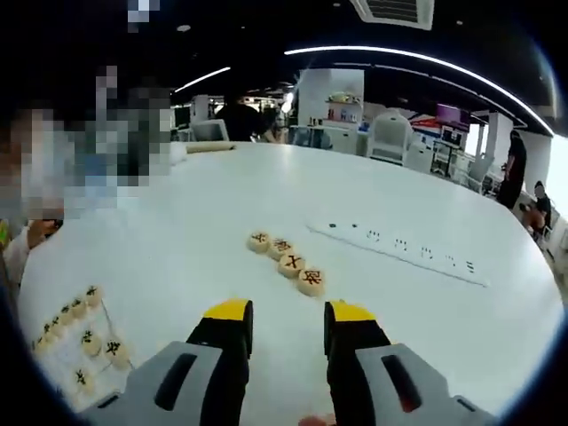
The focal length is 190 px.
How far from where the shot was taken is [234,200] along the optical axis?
0.34 meters

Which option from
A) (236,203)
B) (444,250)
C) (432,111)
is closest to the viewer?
(444,250)

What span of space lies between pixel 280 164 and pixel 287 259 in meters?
0.41

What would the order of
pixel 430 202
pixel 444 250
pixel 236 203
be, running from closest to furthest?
pixel 444 250, pixel 236 203, pixel 430 202

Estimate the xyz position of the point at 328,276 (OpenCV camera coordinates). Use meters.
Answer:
(0.043, 0.065, 0.184)

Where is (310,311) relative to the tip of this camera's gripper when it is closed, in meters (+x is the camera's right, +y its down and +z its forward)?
(0.008, 0.030, 0.021)

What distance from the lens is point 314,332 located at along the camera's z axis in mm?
129

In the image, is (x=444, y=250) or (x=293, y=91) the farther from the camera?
(x=293, y=91)

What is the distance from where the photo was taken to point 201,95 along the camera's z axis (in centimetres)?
401.3

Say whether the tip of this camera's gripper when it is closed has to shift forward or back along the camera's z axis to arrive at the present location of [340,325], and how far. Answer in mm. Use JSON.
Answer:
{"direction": "back", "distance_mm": 47}

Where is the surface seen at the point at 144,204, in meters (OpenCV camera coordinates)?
(-0.313, -0.022, 0.321)

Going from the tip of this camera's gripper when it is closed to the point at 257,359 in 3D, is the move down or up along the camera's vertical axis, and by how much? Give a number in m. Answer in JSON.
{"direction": "down", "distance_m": 0.053}

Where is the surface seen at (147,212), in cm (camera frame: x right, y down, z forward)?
(-27.5, -0.4, 29.3)

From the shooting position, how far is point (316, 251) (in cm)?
21.9

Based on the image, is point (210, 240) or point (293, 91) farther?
point (293, 91)

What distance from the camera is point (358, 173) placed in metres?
0.50

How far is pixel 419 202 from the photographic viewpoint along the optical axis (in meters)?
0.35

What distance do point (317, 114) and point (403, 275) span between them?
14.977 feet

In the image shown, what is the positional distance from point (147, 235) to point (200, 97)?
216.29 inches

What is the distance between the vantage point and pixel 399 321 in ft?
0.42

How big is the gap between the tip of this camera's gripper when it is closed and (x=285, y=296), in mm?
43

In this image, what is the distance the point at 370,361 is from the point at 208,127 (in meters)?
1.58

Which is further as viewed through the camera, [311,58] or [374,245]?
[311,58]

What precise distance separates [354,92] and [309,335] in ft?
13.20

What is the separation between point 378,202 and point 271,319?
0.30 metres

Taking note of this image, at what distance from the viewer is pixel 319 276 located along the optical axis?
17.0cm

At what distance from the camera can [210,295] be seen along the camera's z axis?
0.16 m
